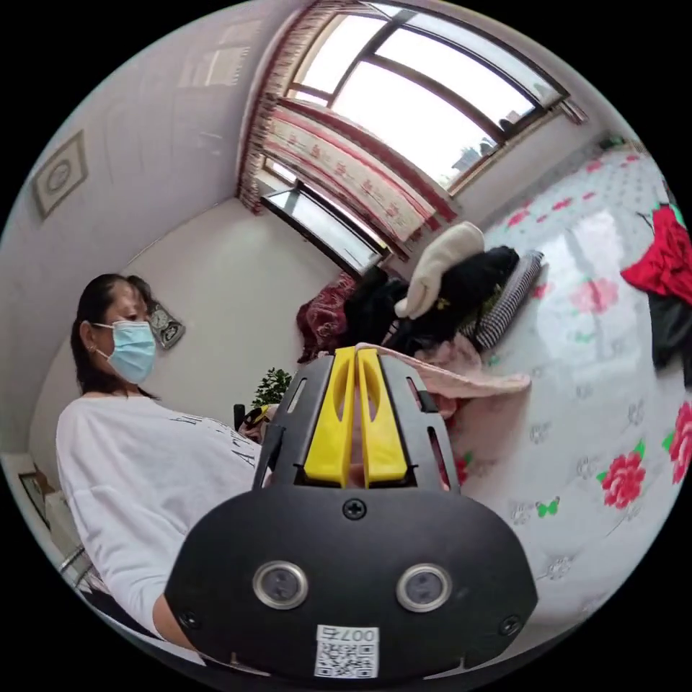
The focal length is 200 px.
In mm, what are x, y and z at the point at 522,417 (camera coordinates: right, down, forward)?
(377, 138, 327)

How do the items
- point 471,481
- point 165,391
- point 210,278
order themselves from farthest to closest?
point 210,278
point 165,391
point 471,481

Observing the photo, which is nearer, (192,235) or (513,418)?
(513,418)

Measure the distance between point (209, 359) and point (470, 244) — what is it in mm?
2060

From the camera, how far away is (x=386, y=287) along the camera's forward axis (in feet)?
2.88

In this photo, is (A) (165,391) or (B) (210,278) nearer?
(A) (165,391)

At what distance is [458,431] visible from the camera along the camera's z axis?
17.51 inches

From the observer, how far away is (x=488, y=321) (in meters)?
0.53

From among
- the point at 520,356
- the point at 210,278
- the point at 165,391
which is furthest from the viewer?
the point at 210,278

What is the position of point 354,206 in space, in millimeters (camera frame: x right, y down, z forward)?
(72, -1426, 1684)

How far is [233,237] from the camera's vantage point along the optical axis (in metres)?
1.98

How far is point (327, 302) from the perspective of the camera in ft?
6.18

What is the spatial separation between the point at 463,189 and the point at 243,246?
231.9 cm

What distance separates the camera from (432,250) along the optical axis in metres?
0.58

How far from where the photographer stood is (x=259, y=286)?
199.2 centimetres

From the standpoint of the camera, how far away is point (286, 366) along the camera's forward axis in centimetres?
193.6

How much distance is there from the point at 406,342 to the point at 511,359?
500 millimetres

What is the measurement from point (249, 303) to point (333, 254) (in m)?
0.99

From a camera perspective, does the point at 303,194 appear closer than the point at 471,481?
No

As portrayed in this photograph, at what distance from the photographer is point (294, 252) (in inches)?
88.54

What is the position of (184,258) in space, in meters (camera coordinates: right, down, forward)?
(-1.822, -1.055, 1.690)

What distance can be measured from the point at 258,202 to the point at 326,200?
0.97 metres

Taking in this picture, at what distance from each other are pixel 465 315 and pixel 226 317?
199.1 cm
